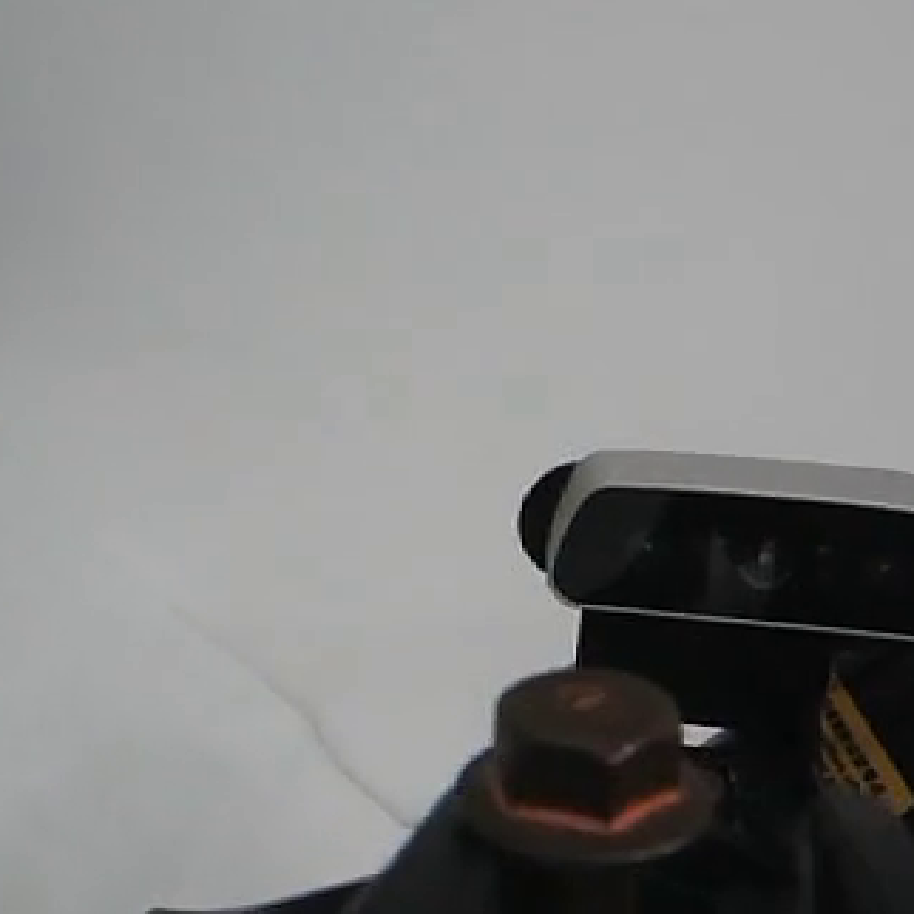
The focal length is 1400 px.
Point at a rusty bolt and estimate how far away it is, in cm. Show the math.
Pixel: (586, 739)
Endpoints: (495, 750), (682, 750)
Size in pixels = 682 − 495 = 187 px
Physical size ≈ 1.3 cm
Distance = focal length × physical size ÷ size in pixels = 1400 × 1.3 ÷ 187 = 9.7 cm
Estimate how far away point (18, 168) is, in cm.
63.7
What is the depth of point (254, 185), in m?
0.62
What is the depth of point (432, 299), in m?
0.62
